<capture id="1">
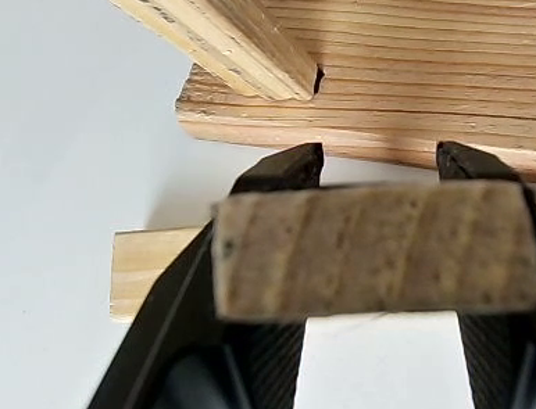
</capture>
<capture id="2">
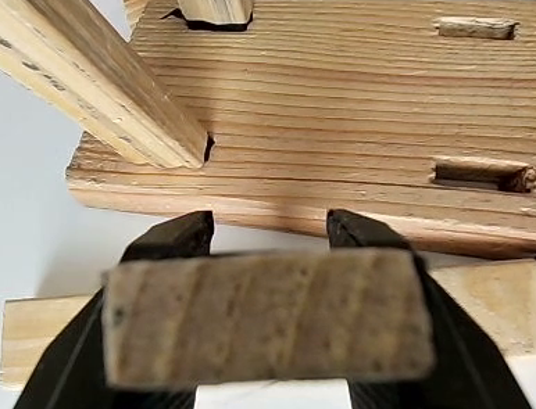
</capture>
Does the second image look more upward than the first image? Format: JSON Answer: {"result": "yes"}
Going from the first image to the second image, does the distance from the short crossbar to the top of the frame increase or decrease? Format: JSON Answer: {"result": "increase"}
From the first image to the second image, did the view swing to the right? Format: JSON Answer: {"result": "yes"}
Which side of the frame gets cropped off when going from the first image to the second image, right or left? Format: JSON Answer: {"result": "left"}
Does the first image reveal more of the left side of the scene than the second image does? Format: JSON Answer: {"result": "yes"}
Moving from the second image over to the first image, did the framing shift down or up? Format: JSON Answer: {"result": "down"}
